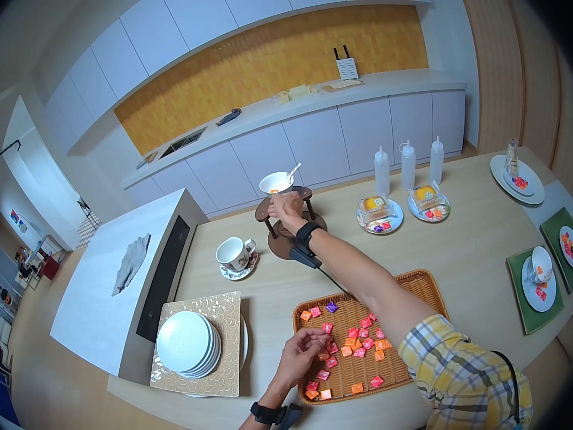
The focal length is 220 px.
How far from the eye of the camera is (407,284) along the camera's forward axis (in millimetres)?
476

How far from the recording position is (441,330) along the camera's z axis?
0.619 ft

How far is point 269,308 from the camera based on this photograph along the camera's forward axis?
554 millimetres

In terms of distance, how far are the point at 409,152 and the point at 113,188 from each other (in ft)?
10.335

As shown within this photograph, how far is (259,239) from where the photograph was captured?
74.3cm

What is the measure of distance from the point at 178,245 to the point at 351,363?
2.300ft

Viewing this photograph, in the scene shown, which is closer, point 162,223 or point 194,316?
point 194,316

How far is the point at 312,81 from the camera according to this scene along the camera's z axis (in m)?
1.894

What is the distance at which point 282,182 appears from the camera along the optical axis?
660mm

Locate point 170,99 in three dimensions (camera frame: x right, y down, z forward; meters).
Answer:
(-1.241, -1.283, 1.938)

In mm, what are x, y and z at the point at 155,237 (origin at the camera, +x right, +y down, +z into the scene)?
(-473, 79, 696)

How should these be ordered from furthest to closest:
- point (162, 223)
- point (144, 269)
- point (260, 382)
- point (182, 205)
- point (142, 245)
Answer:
point (182, 205) > point (162, 223) > point (142, 245) > point (144, 269) > point (260, 382)

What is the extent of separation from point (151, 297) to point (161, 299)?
50 mm

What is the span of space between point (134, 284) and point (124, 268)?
12.5cm

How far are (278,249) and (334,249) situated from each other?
0.349 metres

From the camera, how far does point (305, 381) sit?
37.9 centimetres

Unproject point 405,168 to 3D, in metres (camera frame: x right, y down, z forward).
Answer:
(0.395, -0.155, 0.643)

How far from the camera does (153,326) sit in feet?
1.706

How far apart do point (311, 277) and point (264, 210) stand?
23.9cm

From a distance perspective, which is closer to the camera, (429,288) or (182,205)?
(429,288)

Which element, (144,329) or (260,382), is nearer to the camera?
(260,382)

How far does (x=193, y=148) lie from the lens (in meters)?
1.824

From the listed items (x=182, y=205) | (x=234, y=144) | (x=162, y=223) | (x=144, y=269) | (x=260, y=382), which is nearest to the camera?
(x=260, y=382)
